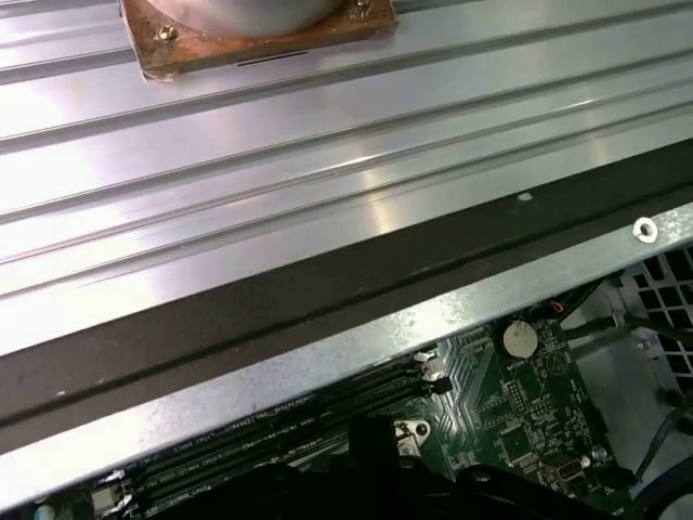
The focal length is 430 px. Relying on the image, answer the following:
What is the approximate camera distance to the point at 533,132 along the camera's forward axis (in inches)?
11.01

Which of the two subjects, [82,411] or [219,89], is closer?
[82,411]

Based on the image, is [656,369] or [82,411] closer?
[82,411]

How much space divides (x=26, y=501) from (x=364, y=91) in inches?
10.16

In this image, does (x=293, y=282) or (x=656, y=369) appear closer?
(x=293, y=282)

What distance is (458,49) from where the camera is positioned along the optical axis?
285mm

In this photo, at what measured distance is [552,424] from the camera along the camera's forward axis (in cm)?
22.7

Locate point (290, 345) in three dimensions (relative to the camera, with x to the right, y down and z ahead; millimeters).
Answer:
(-8, 11, 62)

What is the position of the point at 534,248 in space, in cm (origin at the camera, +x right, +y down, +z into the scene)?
(3.2, -0.3, 7.3)

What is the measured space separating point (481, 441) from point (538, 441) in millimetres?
33

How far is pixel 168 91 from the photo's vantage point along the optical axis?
0.24 metres

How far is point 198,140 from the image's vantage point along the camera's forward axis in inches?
9.42

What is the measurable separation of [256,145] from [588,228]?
20.2cm

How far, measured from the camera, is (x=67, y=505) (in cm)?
18.0

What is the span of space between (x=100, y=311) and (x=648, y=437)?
313mm

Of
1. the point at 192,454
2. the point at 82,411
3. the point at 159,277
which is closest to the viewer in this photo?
the point at 82,411

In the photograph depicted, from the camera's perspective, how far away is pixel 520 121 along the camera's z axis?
0.28 meters

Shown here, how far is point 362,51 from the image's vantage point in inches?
10.73

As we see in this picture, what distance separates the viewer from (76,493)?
18.1 cm

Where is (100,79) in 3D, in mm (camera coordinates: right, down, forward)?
(-138, -105, 238)

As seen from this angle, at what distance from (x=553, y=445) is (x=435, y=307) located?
8.03 inches

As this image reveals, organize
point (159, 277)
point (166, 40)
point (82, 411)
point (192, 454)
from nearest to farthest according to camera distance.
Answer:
point (82, 411) < point (192, 454) < point (159, 277) < point (166, 40)

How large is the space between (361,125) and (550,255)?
0.20 meters
